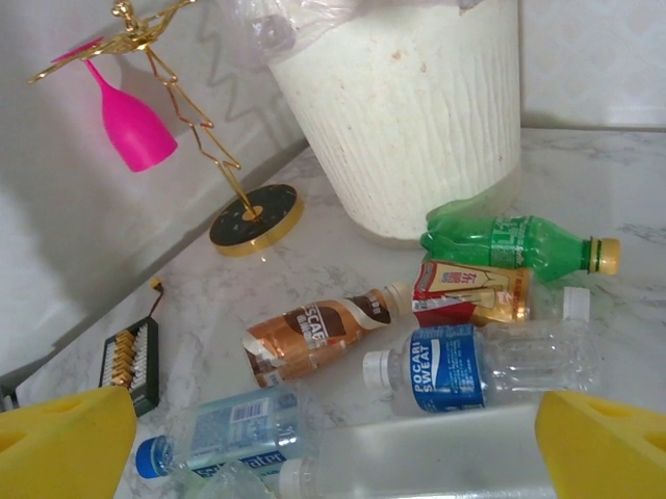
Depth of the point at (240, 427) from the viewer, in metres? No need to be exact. around 0.31 m
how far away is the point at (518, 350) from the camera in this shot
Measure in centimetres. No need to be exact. around 27 cm
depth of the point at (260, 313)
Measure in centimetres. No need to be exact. around 49 cm
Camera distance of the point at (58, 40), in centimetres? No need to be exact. around 56 cm
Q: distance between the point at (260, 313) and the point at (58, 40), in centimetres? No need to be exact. around 48 cm
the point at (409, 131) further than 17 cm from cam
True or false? true
